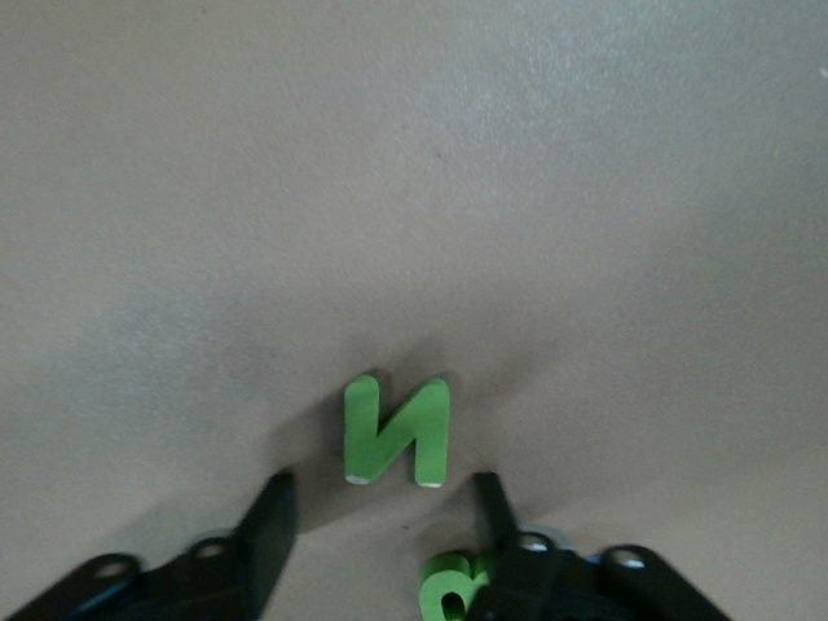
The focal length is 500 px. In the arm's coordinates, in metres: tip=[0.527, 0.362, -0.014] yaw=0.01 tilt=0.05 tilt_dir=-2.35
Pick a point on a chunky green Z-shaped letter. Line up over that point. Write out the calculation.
Chunky green Z-shaped letter: pixel (421, 421)
Going straight down, the gripper lands at: (383, 494)
Gap right in the image ≈ 0.012 m
Gap up in the image ≈ 0.031 m
Image right, in the arm's axes = (cos(yaw), sin(yaw)) = (cos(0.01), sin(0.01)) = (1.000, 0.010)
Image up, in the arm's axes = (-sin(yaw), cos(yaw)) = (-0.010, 1.000)
Move = gap right × image right + gap up × image up = 0.012 × (1.000, 0.010) + 0.031 × (-0.010, 1.000) = (0.012, 0.031) m
New position = tip + move = (0.527, 0.362) + (0.012, 0.031) = (0.539, 0.393) m
Distance to move = √(0.012² + 0.031²) = 0.033 m
Lined up before moving (within 0.02 m)? 0.033 ≥ 0.02, so no
